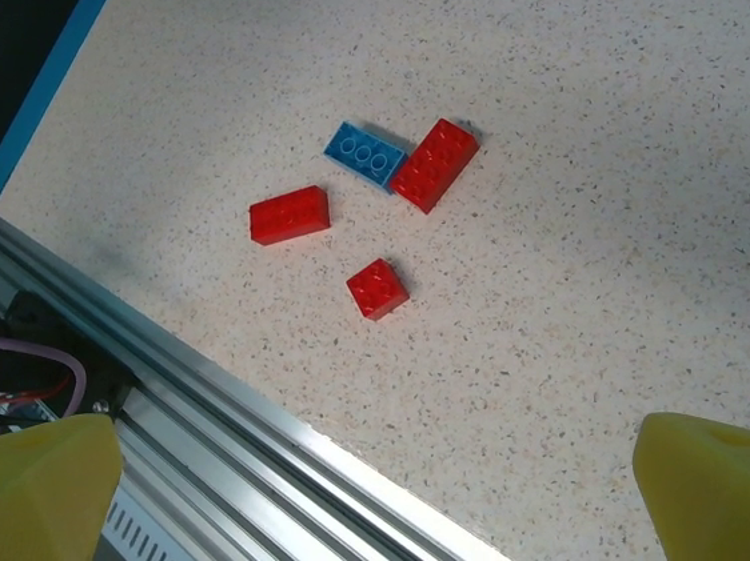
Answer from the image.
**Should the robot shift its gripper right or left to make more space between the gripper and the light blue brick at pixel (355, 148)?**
right

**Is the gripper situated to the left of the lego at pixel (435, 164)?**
Yes.

